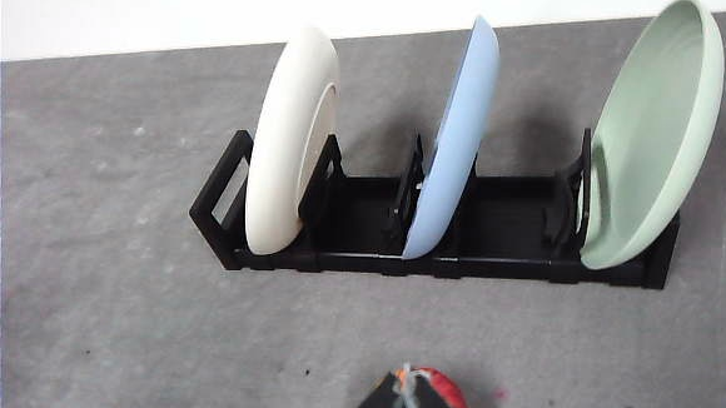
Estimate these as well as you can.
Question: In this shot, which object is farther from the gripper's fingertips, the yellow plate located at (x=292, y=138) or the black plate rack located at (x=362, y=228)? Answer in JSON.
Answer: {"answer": "black plate rack"}

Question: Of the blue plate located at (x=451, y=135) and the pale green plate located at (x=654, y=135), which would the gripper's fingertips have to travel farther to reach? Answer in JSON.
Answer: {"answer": "pale green plate"}

